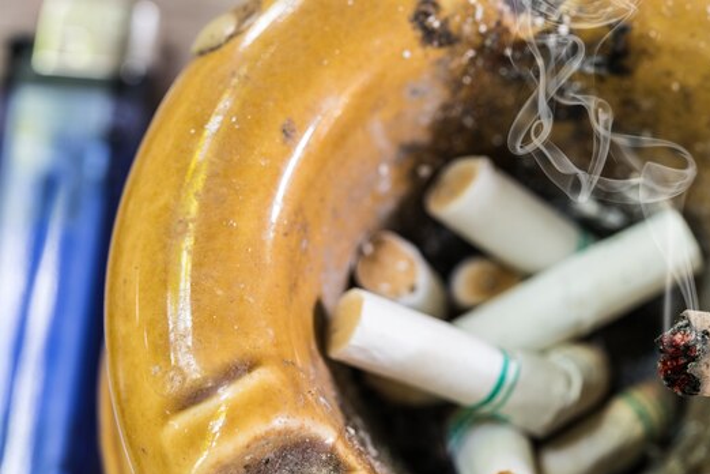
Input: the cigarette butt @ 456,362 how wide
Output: 0.3 inches
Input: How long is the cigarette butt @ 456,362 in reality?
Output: 1.2 inches
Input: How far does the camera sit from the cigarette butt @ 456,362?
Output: 6.4 inches
